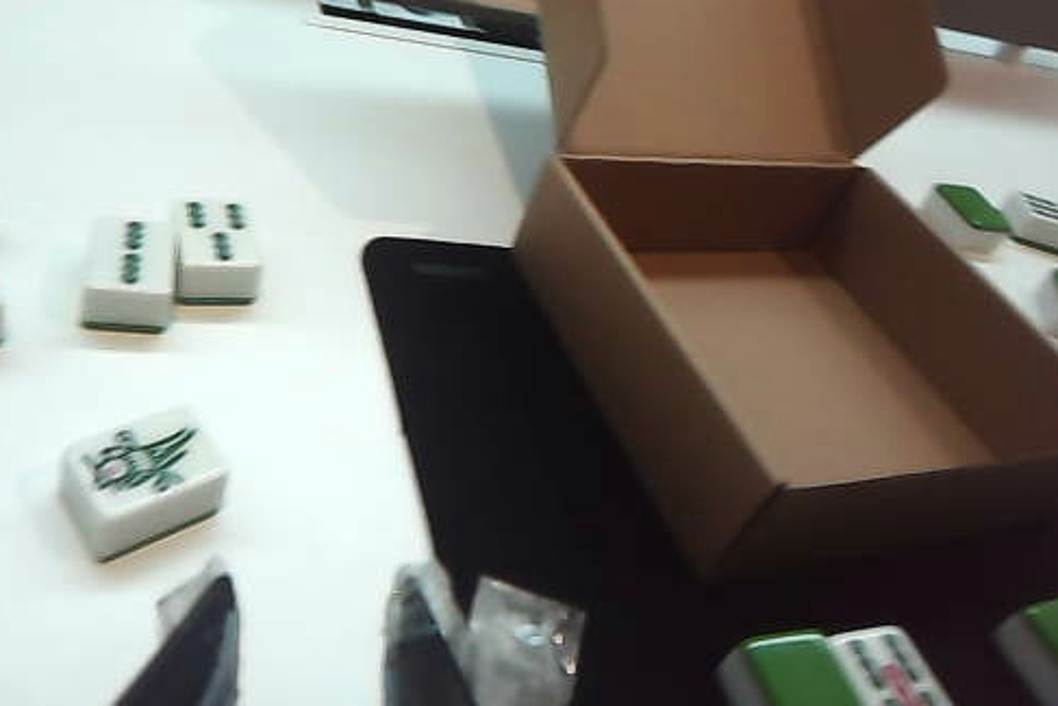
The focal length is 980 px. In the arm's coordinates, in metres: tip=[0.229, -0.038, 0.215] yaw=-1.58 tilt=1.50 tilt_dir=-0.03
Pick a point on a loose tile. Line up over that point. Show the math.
Loose tile: pixel (140, 478)
Going straight down, the gripper lands: below the image
Error right in the image ≈ -0.039 m
Error up in the image ≈ 0.154 m
Image right, in the arm's axes = (cos(yaw), sin(yaw)) = (cos(-1.58), sin(-1.58)) = (-0.009, -1.000)
Image up, in the arm's axes = (-sin(yaw), cos(yaw)) = (1.000, -0.009)
Move = error right × image right + error up × image up = -0.039 × (-0.009, -1.000) + 0.154 × (1.000, -0.009) = (0.154, 0.038) m
New position = tip + move = (0.229, -0.038) + (0.154, 0.038) = (0.383, 0.000) m
Distance to move = √(0.154² + 0.038²) = 0.159 m
Lined up already (within 0.02 m)? 0.159 ≥ 0.02, so no
